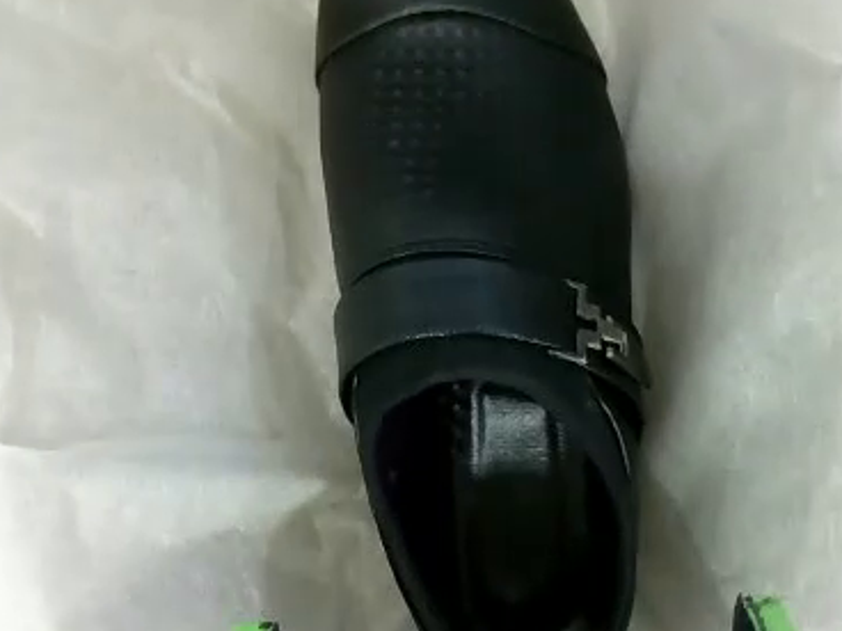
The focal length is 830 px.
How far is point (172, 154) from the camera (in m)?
0.22
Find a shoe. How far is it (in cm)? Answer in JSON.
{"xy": [470, 131], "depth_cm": 20.9}
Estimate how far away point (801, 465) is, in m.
0.18
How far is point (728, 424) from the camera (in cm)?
20.3
